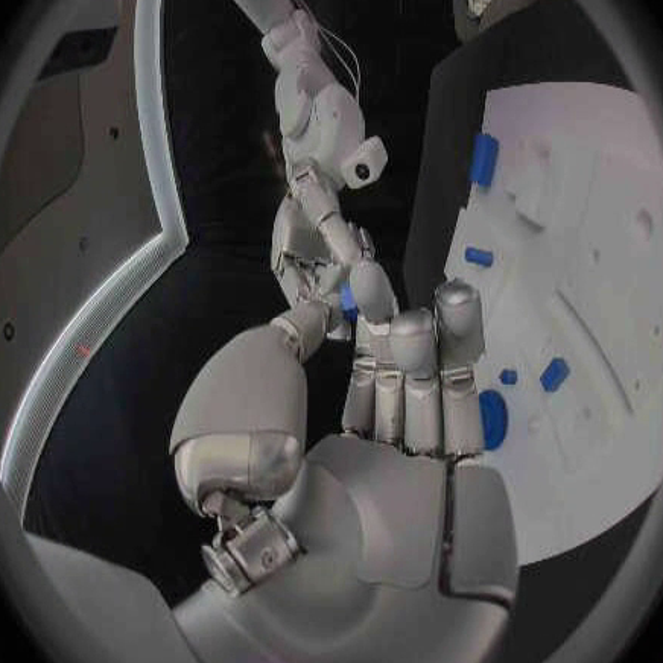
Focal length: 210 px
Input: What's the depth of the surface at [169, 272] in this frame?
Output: 128 centimetres
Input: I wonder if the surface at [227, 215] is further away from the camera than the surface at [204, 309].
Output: yes
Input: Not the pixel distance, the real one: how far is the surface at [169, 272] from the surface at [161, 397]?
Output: 93 centimetres
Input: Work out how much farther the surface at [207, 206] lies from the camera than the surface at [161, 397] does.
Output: 61 centimetres
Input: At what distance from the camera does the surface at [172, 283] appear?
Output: 120 centimetres
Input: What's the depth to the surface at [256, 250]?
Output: 141 centimetres
